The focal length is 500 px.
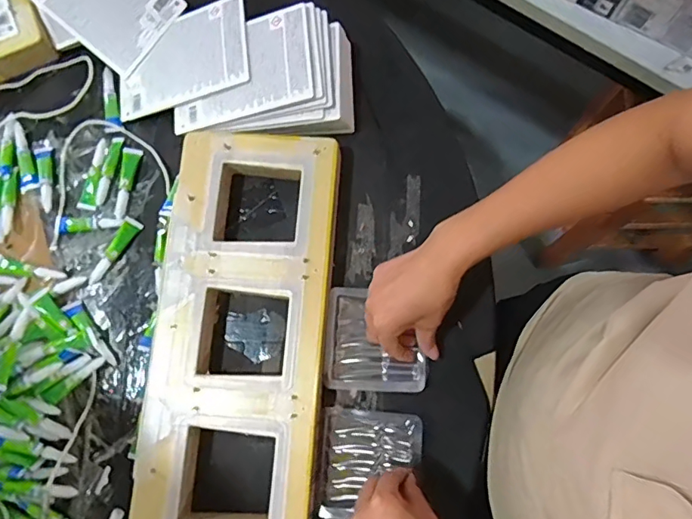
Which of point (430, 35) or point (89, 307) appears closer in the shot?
point (89, 307)

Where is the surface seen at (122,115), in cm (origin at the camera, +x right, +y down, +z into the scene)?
(-25.9, -16.7, 59.3)

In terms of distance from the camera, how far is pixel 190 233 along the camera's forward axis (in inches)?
20.84

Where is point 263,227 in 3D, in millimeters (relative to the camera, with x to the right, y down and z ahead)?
(-92, -36, 564)

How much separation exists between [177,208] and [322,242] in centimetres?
16.0

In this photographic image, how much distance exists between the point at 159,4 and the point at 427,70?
0.942 meters

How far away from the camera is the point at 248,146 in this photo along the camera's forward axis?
1.777 ft

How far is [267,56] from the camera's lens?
54.5 centimetres

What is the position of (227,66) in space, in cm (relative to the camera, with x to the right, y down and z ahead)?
(-13.0, -21.4, 55.8)

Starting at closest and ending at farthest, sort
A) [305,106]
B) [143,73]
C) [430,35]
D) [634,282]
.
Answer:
[634,282], [305,106], [143,73], [430,35]

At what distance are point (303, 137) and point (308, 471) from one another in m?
0.344

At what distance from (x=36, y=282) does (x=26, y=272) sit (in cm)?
1.8

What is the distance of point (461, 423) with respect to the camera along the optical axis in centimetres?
52.6

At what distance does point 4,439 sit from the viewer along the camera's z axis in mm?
515

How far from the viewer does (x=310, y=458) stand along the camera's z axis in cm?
48.7

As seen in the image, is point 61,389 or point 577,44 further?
point 577,44

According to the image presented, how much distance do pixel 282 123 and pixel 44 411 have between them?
0.387m

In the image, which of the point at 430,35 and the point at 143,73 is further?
the point at 430,35

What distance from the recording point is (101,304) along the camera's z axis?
1.828ft

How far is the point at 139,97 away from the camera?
594 millimetres

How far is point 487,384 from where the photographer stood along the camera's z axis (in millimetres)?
524

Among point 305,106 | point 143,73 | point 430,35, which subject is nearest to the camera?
point 305,106

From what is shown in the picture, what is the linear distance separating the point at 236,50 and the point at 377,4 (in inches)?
37.13
